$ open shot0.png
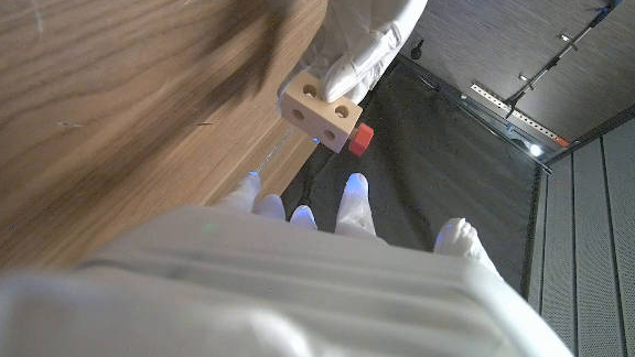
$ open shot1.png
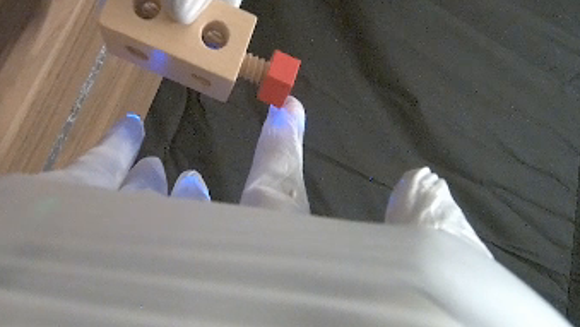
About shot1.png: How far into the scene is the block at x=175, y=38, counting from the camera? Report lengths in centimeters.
14.7 cm.
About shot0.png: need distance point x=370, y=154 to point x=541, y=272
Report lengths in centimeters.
Around 151.5 cm, point to point.
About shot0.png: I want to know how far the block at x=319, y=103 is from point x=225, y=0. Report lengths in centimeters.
The distance is about 10.5 cm.
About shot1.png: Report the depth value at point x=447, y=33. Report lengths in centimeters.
It's roughly 80.4 cm from the lens.
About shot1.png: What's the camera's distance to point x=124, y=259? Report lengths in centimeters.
Looks like 6.0 cm.
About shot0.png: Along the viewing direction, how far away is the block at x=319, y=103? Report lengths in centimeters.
It's roughly 22.3 cm from the lens.
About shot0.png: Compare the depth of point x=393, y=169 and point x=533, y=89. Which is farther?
Looks like point x=533, y=89.
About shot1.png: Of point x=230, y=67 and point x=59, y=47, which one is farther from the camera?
Looks like point x=59, y=47.
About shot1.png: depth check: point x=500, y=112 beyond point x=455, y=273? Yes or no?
Yes
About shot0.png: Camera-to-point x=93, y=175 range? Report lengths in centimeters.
About 18.3 cm from the camera.
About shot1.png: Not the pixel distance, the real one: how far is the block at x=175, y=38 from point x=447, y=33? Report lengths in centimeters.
Estimated: 77.0 cm.
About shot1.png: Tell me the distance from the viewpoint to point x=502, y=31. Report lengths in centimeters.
84.7 cm or so.
